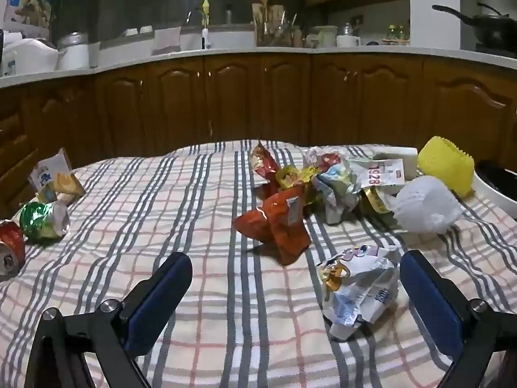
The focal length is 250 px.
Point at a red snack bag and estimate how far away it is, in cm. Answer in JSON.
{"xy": [278, 222], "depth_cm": 23.9}
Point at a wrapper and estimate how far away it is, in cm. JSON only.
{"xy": [359, 279], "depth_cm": 16.3}
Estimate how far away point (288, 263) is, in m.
0.239
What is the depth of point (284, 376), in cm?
12.8
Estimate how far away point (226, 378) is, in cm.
12.8
